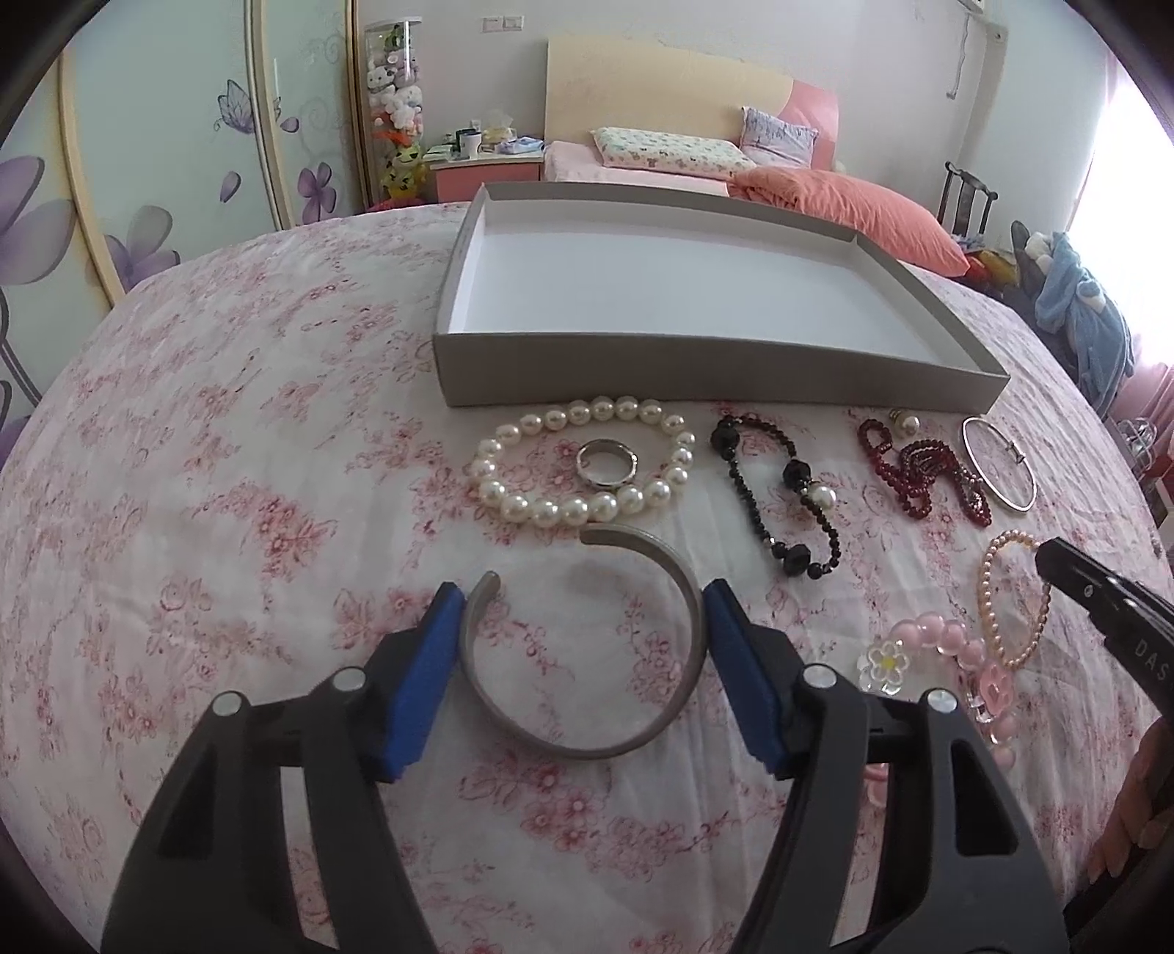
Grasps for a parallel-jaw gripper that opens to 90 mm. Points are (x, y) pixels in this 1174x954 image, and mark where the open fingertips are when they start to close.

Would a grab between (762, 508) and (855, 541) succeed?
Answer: Yes

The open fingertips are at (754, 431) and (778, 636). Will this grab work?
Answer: No

